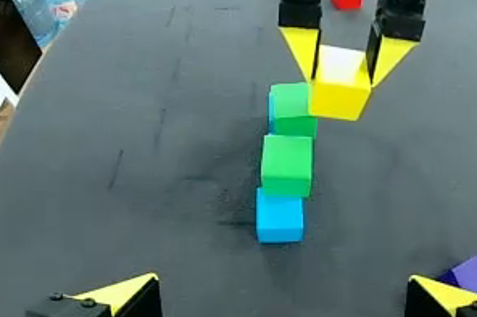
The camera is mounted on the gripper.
Determine whether the green cube seen at [286, 153] is wider than 2 cm. Return a boolean. Answer: true
Give your best guess for how wide the yellow cube seen at [339, 97] is. No need to be exact. Answer: 3 cm
Distance between the blue cube seen at [277, 213] and the yellow cube seen at [339, 97] please
No need to be exact. Answer: 8 cm
